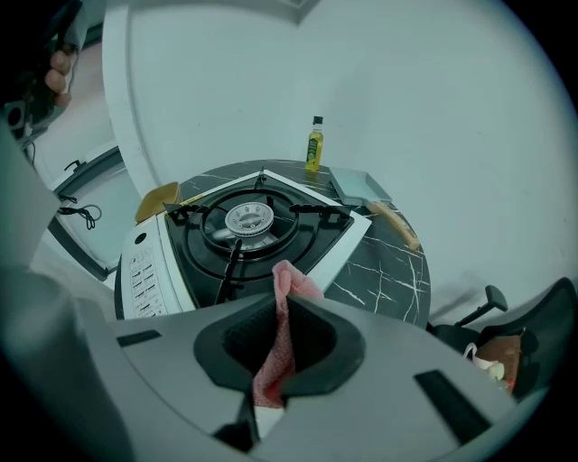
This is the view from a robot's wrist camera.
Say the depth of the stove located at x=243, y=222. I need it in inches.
7.5 inches
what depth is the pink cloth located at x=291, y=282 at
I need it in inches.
4.4 inches
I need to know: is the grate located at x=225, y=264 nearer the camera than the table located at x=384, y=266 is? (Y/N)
Y
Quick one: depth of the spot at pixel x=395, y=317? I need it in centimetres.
16.0 centimetres
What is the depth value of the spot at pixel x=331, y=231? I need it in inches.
6.6 inches
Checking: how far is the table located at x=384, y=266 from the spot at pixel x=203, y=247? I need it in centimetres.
30.2 centimetres
